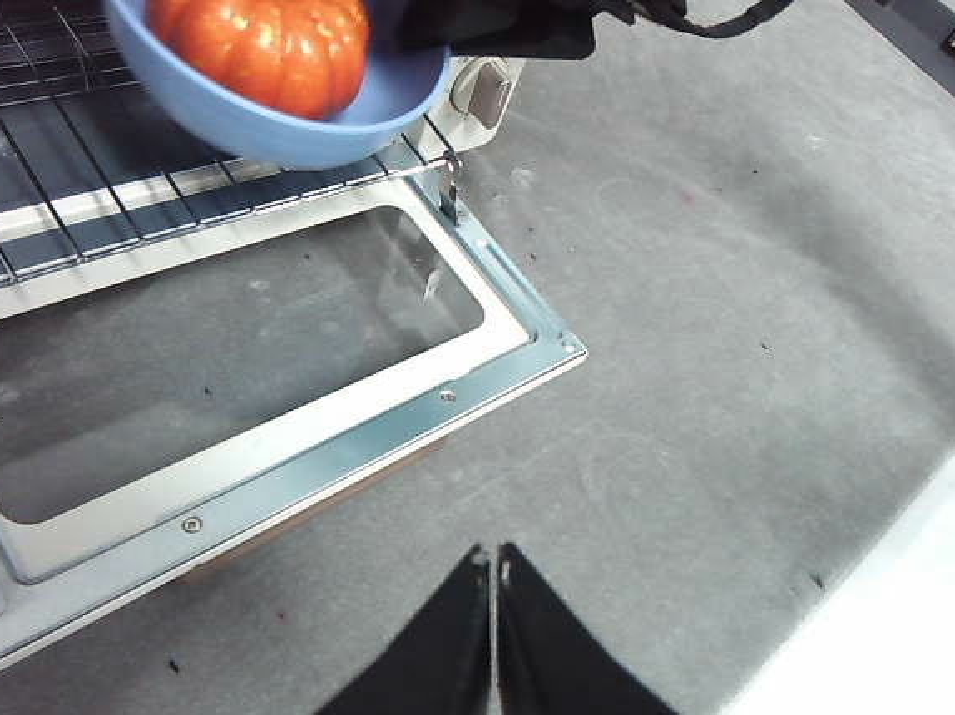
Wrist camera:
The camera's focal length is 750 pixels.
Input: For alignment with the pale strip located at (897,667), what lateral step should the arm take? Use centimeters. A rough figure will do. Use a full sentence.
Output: For the fingers to line up with the pale strip located at (897,667), the hand should shift 21 cm to the right.
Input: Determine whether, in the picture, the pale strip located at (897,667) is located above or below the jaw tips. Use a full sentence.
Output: The pale strip located at (897,667) appears below the jaw tips in the picture.
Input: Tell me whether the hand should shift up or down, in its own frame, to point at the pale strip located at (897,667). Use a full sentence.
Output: To aim directly at the pale strip located at (897,667), the end effector must shift, in its own frame, down.
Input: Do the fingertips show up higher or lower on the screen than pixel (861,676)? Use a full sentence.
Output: In the image, the fingertips appear higher than pixel (861,676).
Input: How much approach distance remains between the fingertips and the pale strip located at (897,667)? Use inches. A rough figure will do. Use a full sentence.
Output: Projected onto the approach axis, the distance from the fingertips to the pale strip located at (897,667) comes to 9 in.
